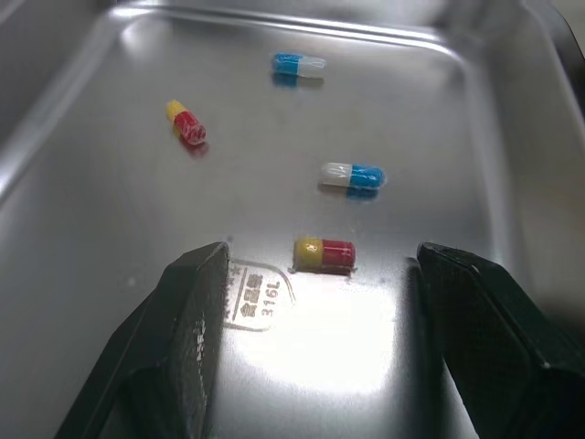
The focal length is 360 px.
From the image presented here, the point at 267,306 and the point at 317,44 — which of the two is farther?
the point at 317,44

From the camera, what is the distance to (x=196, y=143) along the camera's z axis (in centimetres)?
12.5

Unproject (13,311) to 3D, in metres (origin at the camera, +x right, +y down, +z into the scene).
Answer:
(-0.072, 0.024, 0.090)

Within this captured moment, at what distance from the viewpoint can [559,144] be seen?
109mm

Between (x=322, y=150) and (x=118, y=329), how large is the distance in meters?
0.086

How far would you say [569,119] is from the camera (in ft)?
0.358

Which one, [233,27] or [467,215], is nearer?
[467,215]

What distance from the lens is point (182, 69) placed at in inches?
5.75

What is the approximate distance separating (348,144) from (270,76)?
47mm

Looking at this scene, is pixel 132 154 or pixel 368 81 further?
pixel 368 81

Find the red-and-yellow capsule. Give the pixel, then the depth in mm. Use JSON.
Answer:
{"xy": [324, 252], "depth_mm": 100}

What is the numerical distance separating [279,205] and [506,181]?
7.5 cm

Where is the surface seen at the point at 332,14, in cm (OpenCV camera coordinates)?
(1.7, -9.4, 16.6)

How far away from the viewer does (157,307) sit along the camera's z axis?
0.067m

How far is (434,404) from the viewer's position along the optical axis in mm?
85

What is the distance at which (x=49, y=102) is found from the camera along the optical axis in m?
0.129

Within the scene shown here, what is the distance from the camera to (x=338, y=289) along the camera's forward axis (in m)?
0.100

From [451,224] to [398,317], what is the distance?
3.6 cm

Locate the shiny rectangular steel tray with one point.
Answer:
[92,209]
